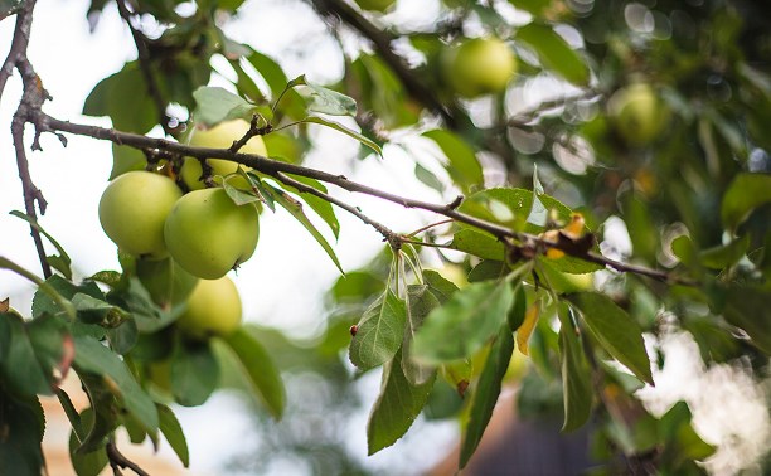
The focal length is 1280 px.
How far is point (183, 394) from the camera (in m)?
0.878
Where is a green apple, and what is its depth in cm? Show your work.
Position in the image: (211, 233)
Edges: (164, 234), (258, 229)
Apparent span = √((258 - 164)² + (234 - 229)²) = 94 px
True span ≈ 5.3 cm
Distance = focal length · true span / apparent span = 1280 · 5.3 / 94 = 72.2 cm
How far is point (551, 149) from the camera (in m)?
1.359
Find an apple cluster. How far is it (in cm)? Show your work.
Position in the image: (188, 233)
Edges: (193, 130), (195, 336)
Apparent span = √((195 - 193)² + (336 - 130)²) = 206 px
True span ≈ 12.1 cm
Distance = focal length · true span / apparent span = 1280 · 12.1 / 206 = 75.2 cm
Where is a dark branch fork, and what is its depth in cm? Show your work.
Position in the image: (340, 181)
Edges: (38, 116), (683, 282)
Apparent span = √((683 - 38)² + (282 - 116)²) = 666 px
True span ≈ 34.7 cm
Distance = focal length · true span / apparent span = 1280 · 34.7 / 666 = 66.7 cm
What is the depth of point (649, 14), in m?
1.493
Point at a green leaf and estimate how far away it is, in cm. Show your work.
Position in the image: (486, 391)
Edges: (461, 467), (508, 286)
Apparent span = √((508 - 461)² + (467 - 286)²) = 187 px
True span ≈ 9.7 cm
Distance = focal length · true span / apparent span = 1280 · 9.7 / 187 = 66.4 cm
